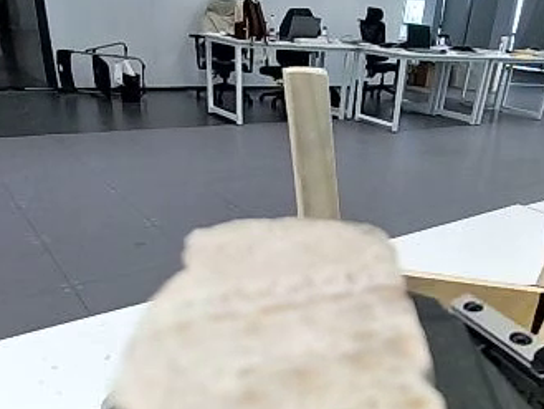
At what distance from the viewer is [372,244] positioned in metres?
0.083

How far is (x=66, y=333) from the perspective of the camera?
45.5cm

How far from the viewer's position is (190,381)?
65mm

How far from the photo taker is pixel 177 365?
0.067 m

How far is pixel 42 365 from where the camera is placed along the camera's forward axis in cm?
41.5

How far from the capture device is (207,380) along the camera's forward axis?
65mm
